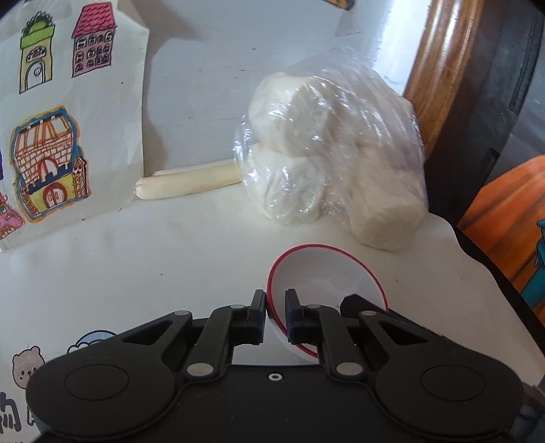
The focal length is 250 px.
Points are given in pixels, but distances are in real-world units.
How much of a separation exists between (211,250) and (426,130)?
34.0 cm

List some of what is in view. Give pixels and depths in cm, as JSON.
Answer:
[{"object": "pale stick", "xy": [191, 181], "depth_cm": 25.1}]

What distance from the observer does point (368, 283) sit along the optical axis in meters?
0.173

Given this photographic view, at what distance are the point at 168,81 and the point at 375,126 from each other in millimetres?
189

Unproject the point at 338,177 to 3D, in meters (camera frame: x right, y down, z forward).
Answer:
(0.058, -0.053, 0.227)

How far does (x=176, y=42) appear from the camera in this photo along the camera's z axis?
0.164 meters

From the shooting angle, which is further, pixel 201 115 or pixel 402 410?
pixel 201 115

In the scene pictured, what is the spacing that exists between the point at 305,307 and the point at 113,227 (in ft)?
0.649

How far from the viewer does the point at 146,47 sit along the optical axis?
0.151m

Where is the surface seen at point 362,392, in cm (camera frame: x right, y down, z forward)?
(2.1, 3.8, 5.1)

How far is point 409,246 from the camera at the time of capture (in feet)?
0.890

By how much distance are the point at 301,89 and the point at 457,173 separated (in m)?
0.481

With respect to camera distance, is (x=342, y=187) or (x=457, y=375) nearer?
(x=457, y=375)

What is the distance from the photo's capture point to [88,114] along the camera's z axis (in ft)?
0.515

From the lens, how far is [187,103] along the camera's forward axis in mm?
215

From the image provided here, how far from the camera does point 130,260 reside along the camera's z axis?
0.191 metres

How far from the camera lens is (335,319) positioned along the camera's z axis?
0.091 meters

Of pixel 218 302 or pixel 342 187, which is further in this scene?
pixel 342 187
